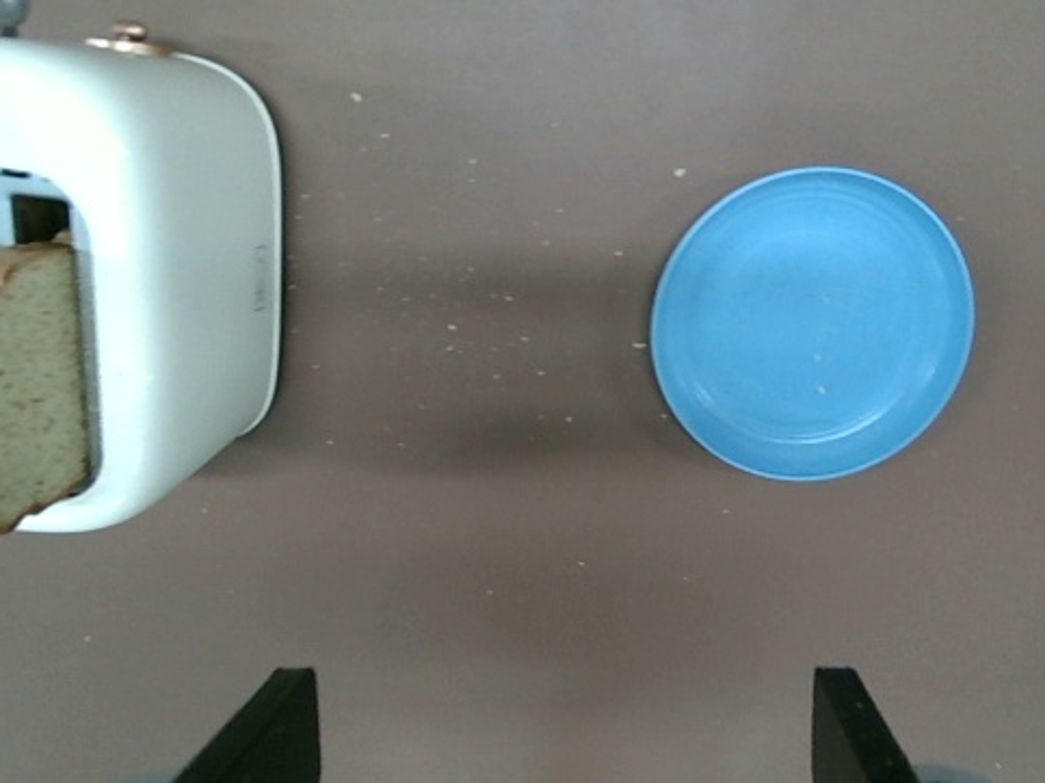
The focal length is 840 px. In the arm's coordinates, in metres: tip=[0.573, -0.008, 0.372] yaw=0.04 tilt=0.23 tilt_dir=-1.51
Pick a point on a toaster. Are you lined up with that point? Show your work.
Toaster: at (122, 141)
Spot straight below the gripper: (600, 276)
Gap right in the image ≈ -0.195 m
Gap up in the image ≈ 0.096 m
Image right, in the arm's axes = (cos(yaw), sin(yaw)) = (cos(0.04), sin(0.04)) = (0.999, 0.040)
Image up, in the arm's axes = (-sin(yaw), cos(yaw)) = (-0.040, 0.999)
Move = gap right × image right + gap up × image up = -0.195 × (0.999, 0.040) + 0.096 × (-0.040, 0.999) = (-0.199, 0.088) m
New position = tip + move = (0.573, -0.008) + (-0.199, 0.088) = (0.374, 0.080) m
Distance to move = √((-0.199)² + 0.088²) = 0.218 m
Lined up (within 0.02 m)? 0.218 ≥ 0.02, so no
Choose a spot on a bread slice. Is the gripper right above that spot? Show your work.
Bread slice: at (5, 440)
Spot straight below the gripper: (600, 276)
Gap right in the image ≈ -0.233 m
Gap up in the image ≈ -0.015 m
Image right, in the arm's axes = (cos(yaw), sin(yaw)) = (cos(0.04), sin(0.04)) = (0.999, 0.040)
Image up, in the arm's axes = (-sin(yaw), cos(yaw)) = (-0.040, 0.999)
Move = gap right × image right + gap up × image up = -0.233 × (0.999, 0.040) + (-0.015) × (-0.040, 0.999) = (-0.232, -0.024) m
New position = tip + move = (0.573, -0.008) + (-0.232, -0.024) = (0.341, -0.032) m
Distance to move = √((-0.232)² + (-0.024)²) = 0.233 m
Lined up (within 0.02 m)? 0.233 ≥ 0.02, so no
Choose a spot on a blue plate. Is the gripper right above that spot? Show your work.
Blue plate: at (814, 306)
Spot straight below the gripper: (600, 276)
Gap right in the image ≈ 0.135 m
Gap up in the image ≈ -0.021 m
Image right, in the arm's axes = (cos(yaw), sin(yaw)) = (cos(0.04), sin(0.04)) = (0.999, 0.040)
Image up, in the arm's axes = (-sin(yaw), cos(yaw)) = (-0.040, 0.999)
Move = gap right × image right + gap up × image up = 0.135 × (0.999, 0.040) + (-0.021) × (-0.040, 0.999) = (0.136, -0.016) m
New position = tip + move = (0.573, -0.008) + (0.136, -0.016) = (0.709, -0.024) m
Distance to move = √(0.136² + (-0.016)²) = 0.137 m
Lined up (within 0.02 m)? 0.137 ≥ 0.02, so no
